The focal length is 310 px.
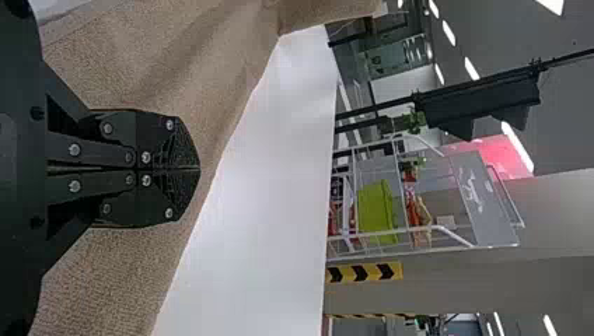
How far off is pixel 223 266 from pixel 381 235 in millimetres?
1580

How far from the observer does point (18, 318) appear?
95 mm

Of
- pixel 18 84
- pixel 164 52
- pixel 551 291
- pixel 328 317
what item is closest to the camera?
pixel 18 84

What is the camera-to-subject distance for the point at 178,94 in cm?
25.3

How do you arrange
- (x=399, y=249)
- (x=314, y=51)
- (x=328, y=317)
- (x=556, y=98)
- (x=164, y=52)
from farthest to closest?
(x=556, y=98) > (x=328, y=317) > (x=399, y=249) > (x=314, y=51) > (x=164, y=52)

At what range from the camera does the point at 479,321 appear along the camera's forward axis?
9.203m

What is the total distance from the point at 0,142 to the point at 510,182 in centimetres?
280.4

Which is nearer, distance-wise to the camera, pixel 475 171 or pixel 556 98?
pixel 475 171

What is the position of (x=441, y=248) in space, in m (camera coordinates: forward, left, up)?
(1.697, -0.787, -0.459)

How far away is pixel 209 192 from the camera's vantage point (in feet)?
0.943

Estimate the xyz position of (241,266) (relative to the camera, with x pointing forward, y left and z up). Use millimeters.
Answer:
(315, 62, -104)

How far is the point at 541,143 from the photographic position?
4.096 metres

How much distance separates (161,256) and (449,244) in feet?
7.143

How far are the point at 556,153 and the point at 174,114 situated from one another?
485.8 cm

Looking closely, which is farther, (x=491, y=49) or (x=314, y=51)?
(x=491, y=49)

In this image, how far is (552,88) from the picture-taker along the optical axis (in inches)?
142.90

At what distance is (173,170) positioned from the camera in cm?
17.3

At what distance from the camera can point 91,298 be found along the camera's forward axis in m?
0.170

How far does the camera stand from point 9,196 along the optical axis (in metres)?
0.094

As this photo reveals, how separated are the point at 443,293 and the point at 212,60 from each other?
2.559 m

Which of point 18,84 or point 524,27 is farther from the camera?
point 524,27

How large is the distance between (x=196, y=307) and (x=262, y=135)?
241 mm

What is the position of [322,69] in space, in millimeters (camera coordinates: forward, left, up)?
(874, -61, 281)
